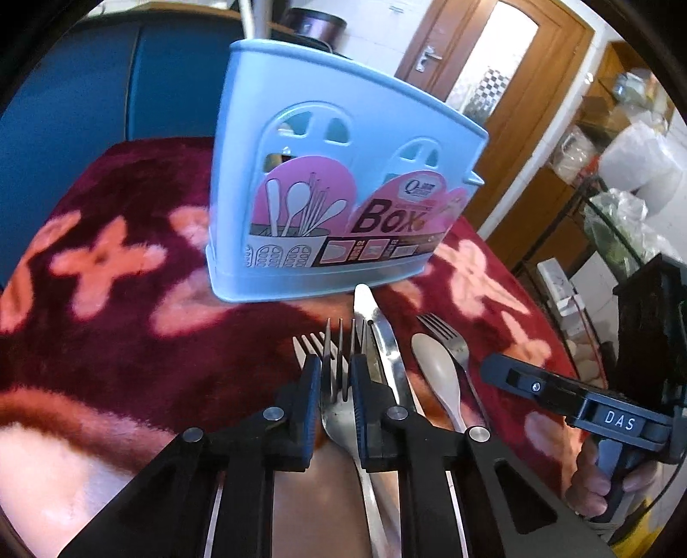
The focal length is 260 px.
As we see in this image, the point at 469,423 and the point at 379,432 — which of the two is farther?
the point at 469,423

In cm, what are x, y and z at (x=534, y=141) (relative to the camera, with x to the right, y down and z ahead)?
(108.7, -84.6, 97.9)

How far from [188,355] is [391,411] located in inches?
3.91

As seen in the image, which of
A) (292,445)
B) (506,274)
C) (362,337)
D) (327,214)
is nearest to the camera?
(292,445)

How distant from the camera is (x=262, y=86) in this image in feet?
0.23

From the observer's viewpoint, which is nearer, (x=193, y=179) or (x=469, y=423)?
(x=469, y=423)

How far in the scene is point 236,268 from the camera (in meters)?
0.14

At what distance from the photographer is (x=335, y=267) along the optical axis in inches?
6.50

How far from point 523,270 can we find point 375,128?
1.693ft

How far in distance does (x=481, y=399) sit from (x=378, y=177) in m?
0.16

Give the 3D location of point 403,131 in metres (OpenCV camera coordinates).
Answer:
(0.031, -0.075, 0.104)

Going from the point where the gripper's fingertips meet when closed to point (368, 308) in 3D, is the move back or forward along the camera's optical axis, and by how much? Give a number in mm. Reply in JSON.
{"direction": "forward", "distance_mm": 32}

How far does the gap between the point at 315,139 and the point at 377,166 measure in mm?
35

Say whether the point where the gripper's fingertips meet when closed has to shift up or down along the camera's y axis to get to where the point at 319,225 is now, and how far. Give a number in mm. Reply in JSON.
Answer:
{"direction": "up", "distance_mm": 70}

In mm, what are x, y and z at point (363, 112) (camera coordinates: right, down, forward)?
(11, -75, 91)

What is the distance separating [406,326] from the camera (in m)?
0.18

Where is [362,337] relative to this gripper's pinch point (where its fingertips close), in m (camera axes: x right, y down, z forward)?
(0.014, -0.009, 0.022)

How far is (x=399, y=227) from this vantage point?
0.16 m

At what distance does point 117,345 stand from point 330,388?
0.11 meters

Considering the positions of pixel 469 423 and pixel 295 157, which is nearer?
pixel 295 157

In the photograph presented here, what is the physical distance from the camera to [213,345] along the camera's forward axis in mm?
125

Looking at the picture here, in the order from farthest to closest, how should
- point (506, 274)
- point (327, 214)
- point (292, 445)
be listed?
point (506, 274)
point (327, 214)
point (292, 445)

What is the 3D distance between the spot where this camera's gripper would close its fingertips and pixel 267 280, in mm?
62

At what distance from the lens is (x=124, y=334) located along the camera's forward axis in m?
0.11

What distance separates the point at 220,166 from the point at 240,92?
0.117ft

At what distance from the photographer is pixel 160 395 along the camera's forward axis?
9.6cm

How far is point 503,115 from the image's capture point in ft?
3.21
